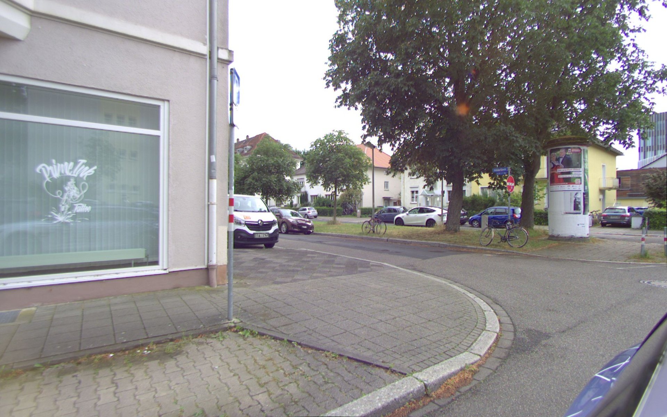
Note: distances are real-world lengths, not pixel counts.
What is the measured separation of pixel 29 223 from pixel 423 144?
47.3 ft

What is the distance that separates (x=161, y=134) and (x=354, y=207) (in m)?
45.1

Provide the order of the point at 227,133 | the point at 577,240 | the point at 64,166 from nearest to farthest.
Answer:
the point at 64,166
the point at 227,133
the point at 577,240

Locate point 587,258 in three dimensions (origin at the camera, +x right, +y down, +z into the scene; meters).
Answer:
(7.59, 1.52, 10.12)

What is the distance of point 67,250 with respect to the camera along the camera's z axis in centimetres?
512

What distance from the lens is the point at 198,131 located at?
586 centimetres

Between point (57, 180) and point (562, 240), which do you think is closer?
point (57, 180)

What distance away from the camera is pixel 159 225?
556cm

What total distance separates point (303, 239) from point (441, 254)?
268 inches

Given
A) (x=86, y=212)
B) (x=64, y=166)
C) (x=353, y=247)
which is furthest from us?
(x=353, y=247)

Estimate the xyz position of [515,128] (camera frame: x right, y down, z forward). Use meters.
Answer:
(8.13, -3.18, 15.05)

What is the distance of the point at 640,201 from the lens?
39.8 m

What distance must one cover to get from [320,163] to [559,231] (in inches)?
630

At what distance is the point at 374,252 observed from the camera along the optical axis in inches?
436

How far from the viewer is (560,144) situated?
13923 millimetres

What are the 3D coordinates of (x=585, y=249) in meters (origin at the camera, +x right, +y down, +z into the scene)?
(8.65, 1.47, 11.62)

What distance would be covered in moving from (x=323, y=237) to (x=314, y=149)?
10965 millimetres

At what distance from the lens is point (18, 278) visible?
458 cm

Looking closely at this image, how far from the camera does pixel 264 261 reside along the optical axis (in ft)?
28.3

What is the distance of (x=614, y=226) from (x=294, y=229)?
73.6ft

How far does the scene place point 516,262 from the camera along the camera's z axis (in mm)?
9241

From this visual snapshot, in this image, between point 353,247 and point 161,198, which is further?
point 353,247

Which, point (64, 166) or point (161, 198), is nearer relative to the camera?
point (64, 166)
